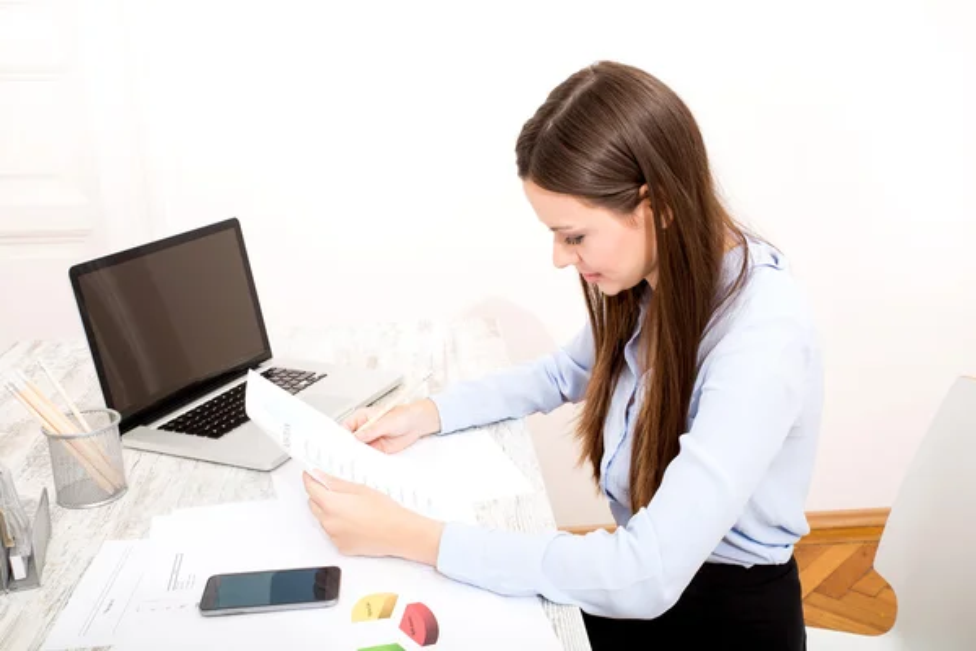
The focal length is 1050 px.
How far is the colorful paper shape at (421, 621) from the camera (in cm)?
92.1
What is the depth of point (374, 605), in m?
0.952
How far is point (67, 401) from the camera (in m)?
1.200
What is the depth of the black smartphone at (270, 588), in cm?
97.3
